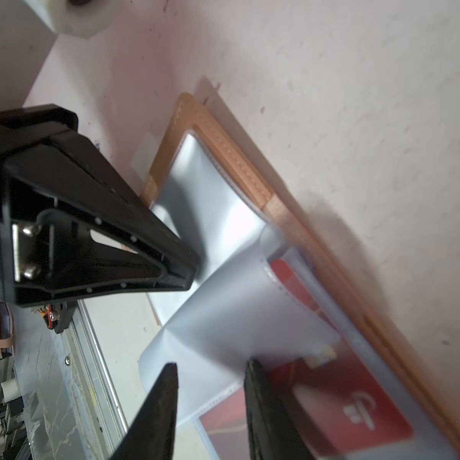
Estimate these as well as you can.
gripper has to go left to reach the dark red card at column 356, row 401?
Nope.
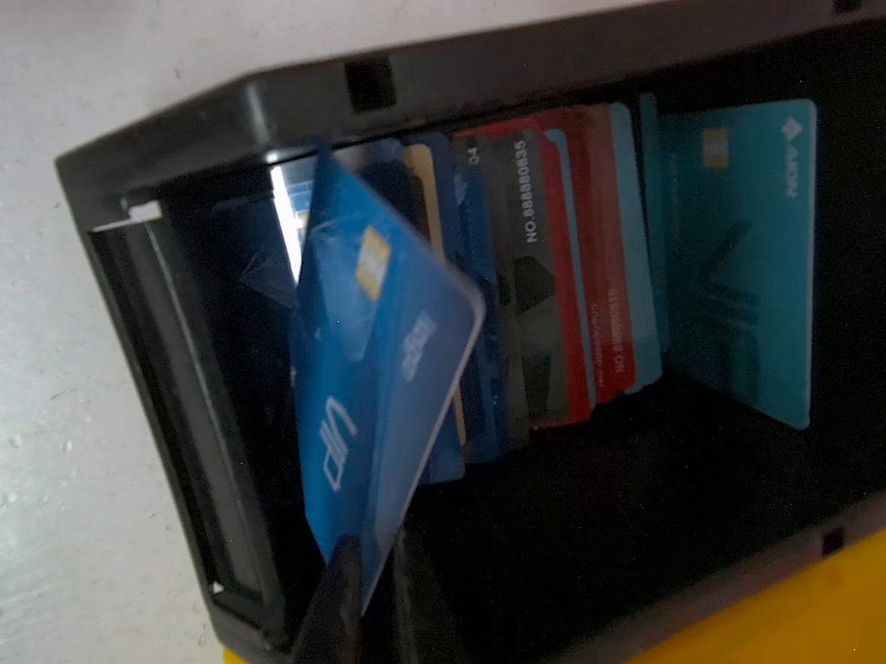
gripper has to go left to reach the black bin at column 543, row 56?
Nope.
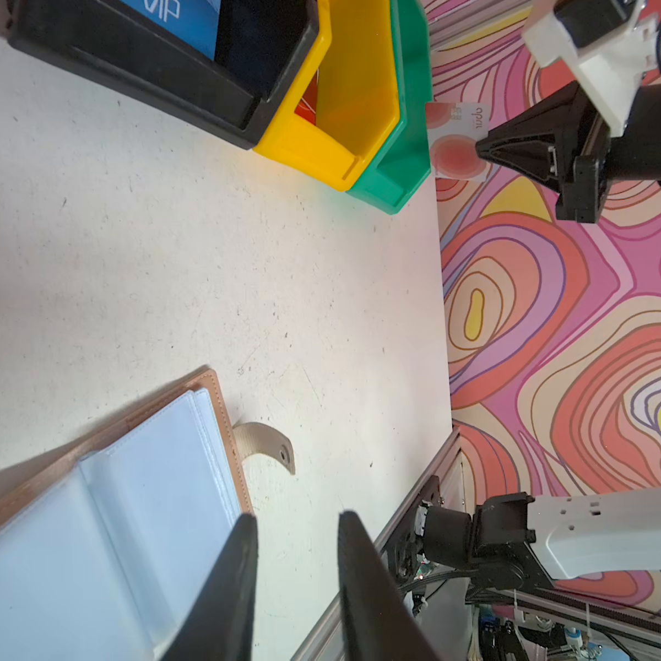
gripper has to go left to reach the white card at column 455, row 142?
Nope.
